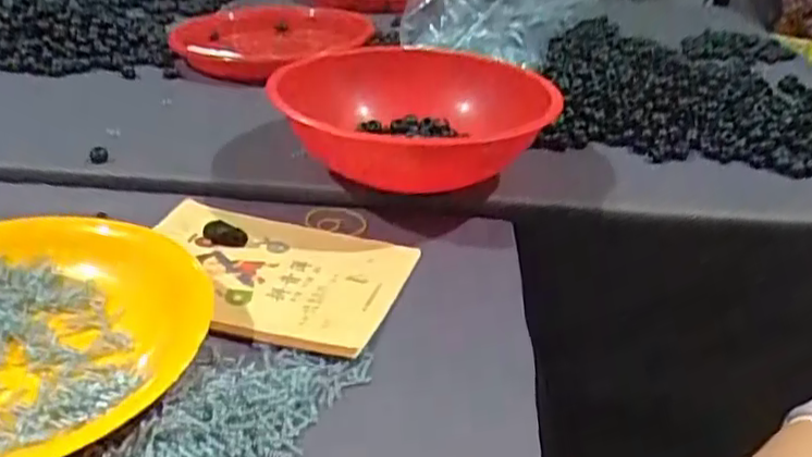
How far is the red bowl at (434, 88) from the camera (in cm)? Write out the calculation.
Edge pixels: (269, 100), (564, 100)
True span: about 26.1 cm
Span in pixels = 564 - 269 = 295 px
Focal length: about 730 px
Distance from the camera = focal length * true span / span in pixels = 730 * 26.1 / 295 = 64.6 cm
